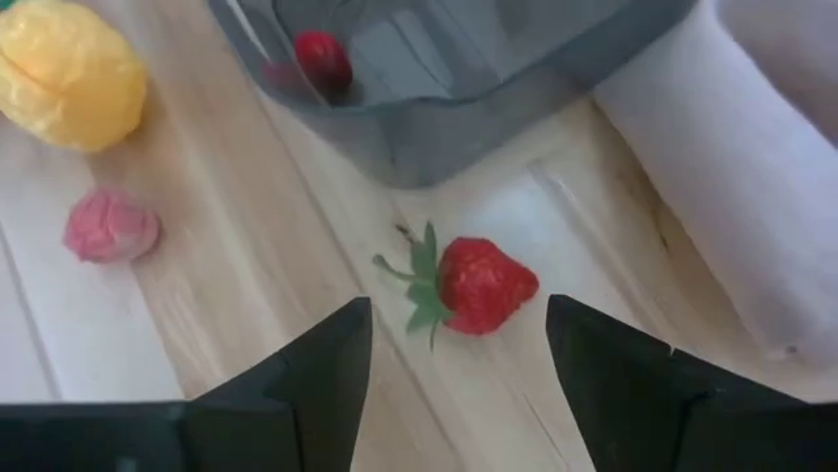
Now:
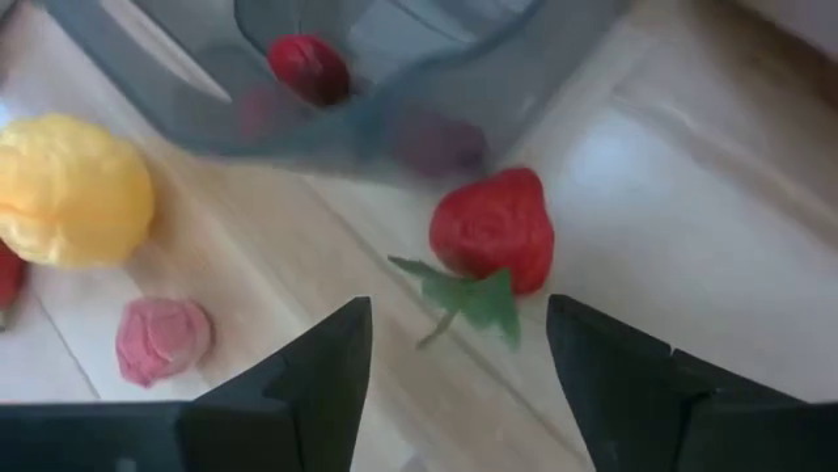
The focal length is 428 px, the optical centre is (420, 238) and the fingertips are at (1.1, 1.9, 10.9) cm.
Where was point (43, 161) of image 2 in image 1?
[69, 45]
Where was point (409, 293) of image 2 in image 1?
[346, 262]
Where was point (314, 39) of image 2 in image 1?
[336, 43]
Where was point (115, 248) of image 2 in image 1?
[97, 138]
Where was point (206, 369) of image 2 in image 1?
[140, 269]
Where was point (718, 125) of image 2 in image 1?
[589, 208]
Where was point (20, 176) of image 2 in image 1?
[42, 47]
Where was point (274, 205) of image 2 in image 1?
[251, 151]
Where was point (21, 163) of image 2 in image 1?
[47, 37]
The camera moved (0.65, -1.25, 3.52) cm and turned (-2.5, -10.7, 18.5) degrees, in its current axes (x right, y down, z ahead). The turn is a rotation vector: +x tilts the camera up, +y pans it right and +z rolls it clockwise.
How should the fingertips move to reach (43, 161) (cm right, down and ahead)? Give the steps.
In image 1: (69, 45)
Lens distortion: small
Without the rotation = (69, 45) rotated by (2.5, 10.7, -18.5) degrees = (143, 146)
Shift in x = 143 - 43 = 100 px
Pixels from centre = 143 - 420 = -277 px
Depth = (focal length * move right - pixels from centre * move ahead) / shift = (428 * 0.65 - (-277) * 3.52) / 100 = (278.2 - (-975.04)) / 100 = 1253.24 / 100 = 12.5 cm
Right of the camera ~ -11.2 cm
Down from the camera ~ -2.3 cm
From the fingertips = (right, down, depth) - fingertips = (-11.2, -2.3, 12.5) - (1.1, 1.9, 10.9) = (-12.3, -4.2, 1.6) cm
Between the fingers? no
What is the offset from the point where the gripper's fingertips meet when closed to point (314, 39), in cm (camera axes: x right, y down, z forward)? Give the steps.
In image 1: (336, 43)
Lens distortion: small
Without the rotation = (336, 43) rotated by (2.5, 10.7, -18.5) degrees = (355, 51)
Shift in x = 355 - 314 = 41 px
Pixels from centre = 355 - 420 = -65 px
Depth = (focal length * move right - pixels from centre * move ahead) / shift = (428 * 0.65 - (-65) * 3.52) / 41 = (278.2 - (-228.8)) / 41 = 507 / 41 = 12.4 cm
Right of the camera = (x - centre x) * depth / focal length = (314 - 420) * 12.4 / 428 = -3.1 cm
Down from the camera = (y - centre y) * depth / focal length = (39 - 238) * 12.4 / 428 = -5.8 cm
From the fingertips = (right, down, depth) - fingertips = (-3.1, -5.8, 12.4) - (1.1, 1.9, 10.9) = (-4.2, -7.7, 1.5) cm
Between the fingers? no
